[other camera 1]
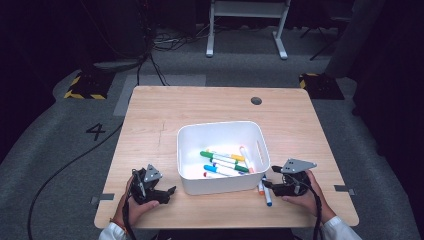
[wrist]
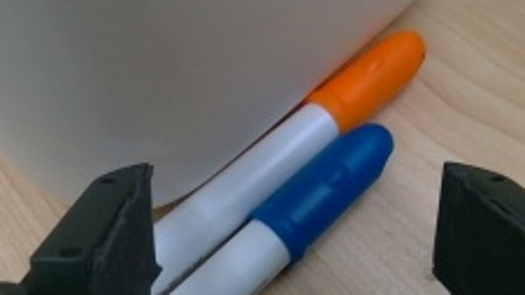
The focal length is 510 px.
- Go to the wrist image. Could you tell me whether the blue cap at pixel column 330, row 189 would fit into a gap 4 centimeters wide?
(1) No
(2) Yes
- (2)
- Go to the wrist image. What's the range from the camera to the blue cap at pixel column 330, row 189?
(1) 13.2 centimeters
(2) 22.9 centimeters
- (1)
